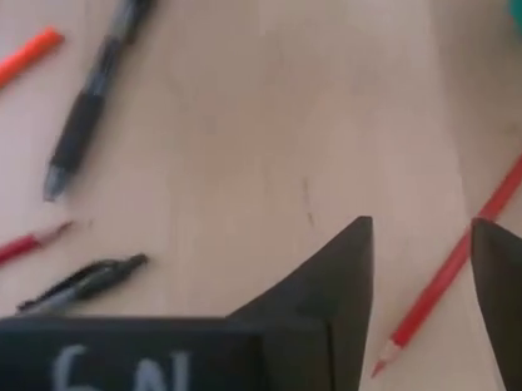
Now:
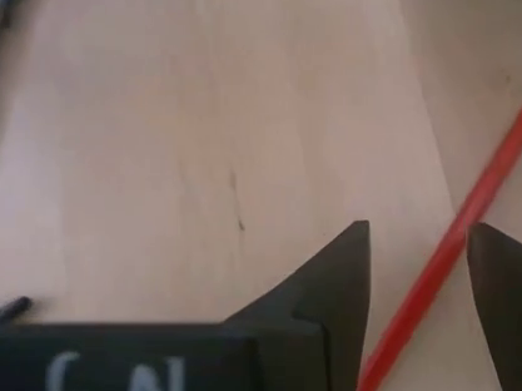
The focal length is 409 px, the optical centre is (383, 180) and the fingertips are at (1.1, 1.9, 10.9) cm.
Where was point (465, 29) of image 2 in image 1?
[486, 87]
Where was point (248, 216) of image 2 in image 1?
[318, 217]
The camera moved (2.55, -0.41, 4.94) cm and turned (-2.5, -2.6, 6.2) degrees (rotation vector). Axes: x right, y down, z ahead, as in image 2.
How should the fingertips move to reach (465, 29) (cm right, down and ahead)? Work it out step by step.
Match in image 1: (486, 87)
Lens distortion: small
Without the rotation = (486, 87) rotated by (2.5, 2.6, -6.2) degrees = (495, 55)
Shift in x = 495 - 465 = 30 px
Pixels from centre = 495 - 383 = 112 px
Depth = (focal length · move right - pixels from centre · move ahead) / shift = (409 · 2.55 - 112 · 4.94) / 30 = (1042.95 - 553.28) / 30 = 489.67 / 30 = 16.3 cm
Right of the camera = (x - centre x) · depth / focal length = (465 - 383) · 16.3 / 409 = 3.3 cm
Down from the camera = (y - centre y) · depth / focal length = (29 - 180) · 16.3 / 409 = -6.0 cm
Offset = (right, down, depth) - fingertips = (3.3, -6.0, 16.3) - (1.1, 1.9, 10.9) = (2.2, -7.9, 5.4) cm
Is that point where the fingertips would close? no
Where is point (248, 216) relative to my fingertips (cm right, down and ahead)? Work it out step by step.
Match in image 1: (318, 217)
Lens distortion: small
Without the rotation = (318, 217) rotated by (2.5, 2.6, -6.2) degrees = (340, 205)
Shift in x = 340 - 248 = 92 px
Pixels from centre = 340 - 383 = -43 px
Depth = (focal length · move right - pixels from centre · move ahead) / shift = (409 · 2.55 - (-43) · 4.94) / 92 = (1042.95 - (-212.42)) / 92 = 1255.37 / 92 = 13.6 cm
Right of the camera = (x - centre x) · depth / focal length = (248 - 383) · 13.6 / 409 = -4.5 cm
Down from the camera = (y - centre y) · depth / focal length = (216 - 180) · 13.6 / 409 = 1.2 cm
Offset = (right, down, depth) - fingertips = (-4.5, 1.2, 13.6) - (1.1, 1.9, 10.9) = (-5.6, -0.7, 2.7) cm
Is that point where the fingertips would close? no
